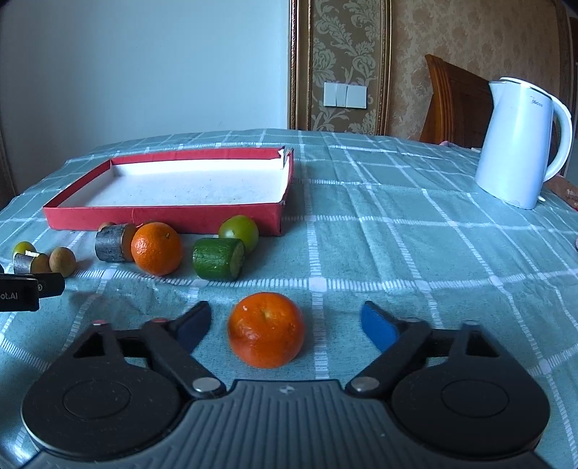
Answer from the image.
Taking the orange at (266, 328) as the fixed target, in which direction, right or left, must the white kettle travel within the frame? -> left
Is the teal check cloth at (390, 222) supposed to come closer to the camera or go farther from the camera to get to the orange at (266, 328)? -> closer
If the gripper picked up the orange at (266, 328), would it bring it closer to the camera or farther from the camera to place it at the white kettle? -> farther
